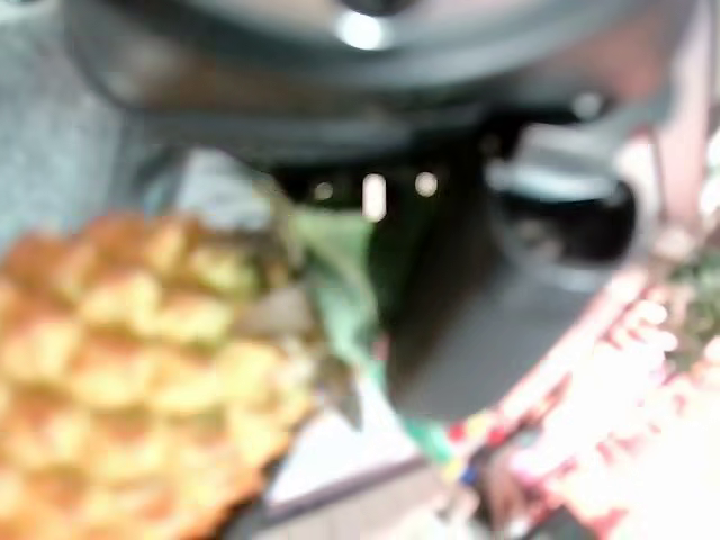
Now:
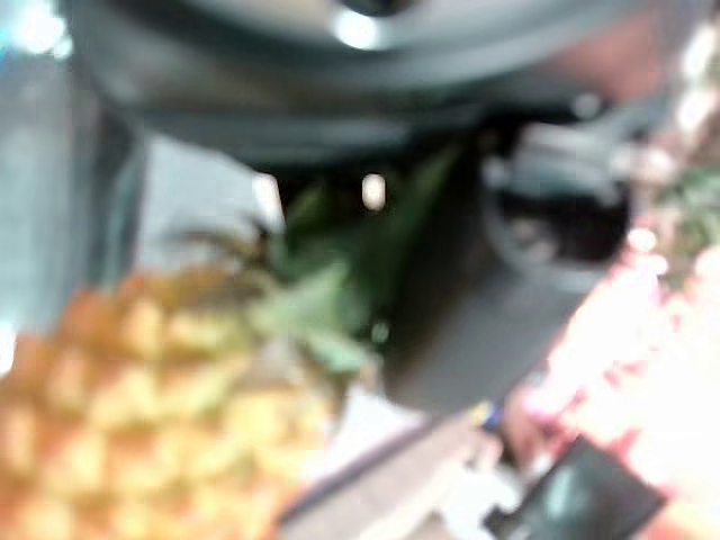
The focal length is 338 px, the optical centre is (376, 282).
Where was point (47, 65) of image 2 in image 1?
hidden
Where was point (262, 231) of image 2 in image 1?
moved
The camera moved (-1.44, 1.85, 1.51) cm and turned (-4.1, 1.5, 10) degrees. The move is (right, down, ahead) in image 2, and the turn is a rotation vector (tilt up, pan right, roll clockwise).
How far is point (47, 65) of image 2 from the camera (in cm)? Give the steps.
Same point in image 1: hidden, so can't triangulate
Estimated depth ≈ 17.3 cm
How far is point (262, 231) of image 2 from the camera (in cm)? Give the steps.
Same point in image 1: it moved, so can't triangulate
Estimated depth ≈ 8.8 cm
